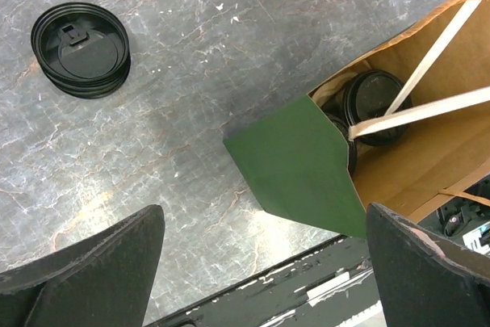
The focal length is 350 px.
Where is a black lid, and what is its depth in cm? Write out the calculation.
Position in the image: (80, 39)
Edges: (76, 2), (85, 97)
Apparent size = √((85 − 76)² + (97 − 2)²) = 95 px
Real size ≈ 10.1 cm
Depth = focal length × real size / apparent size = 350 × 10.1 / 95 = 37.2 cm
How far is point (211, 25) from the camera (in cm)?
45.5
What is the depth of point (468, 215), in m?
0.571
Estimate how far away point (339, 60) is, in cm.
51.4
